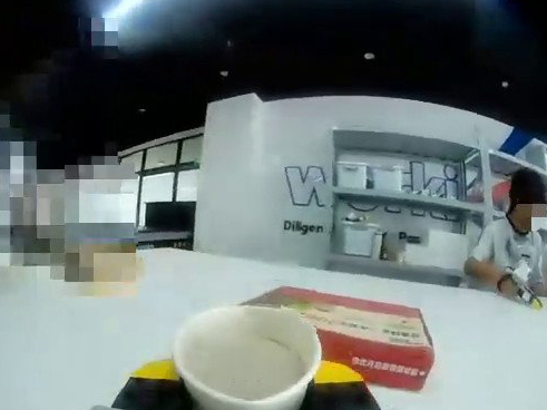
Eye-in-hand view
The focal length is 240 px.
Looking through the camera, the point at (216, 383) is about 8.3 cm away.
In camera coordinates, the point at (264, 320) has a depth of 10.7 cm.
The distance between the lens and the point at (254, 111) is 276.8 cm.
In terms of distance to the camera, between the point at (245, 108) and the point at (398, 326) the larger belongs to the point at (245, 108).
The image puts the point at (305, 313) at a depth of 26.4 cm.
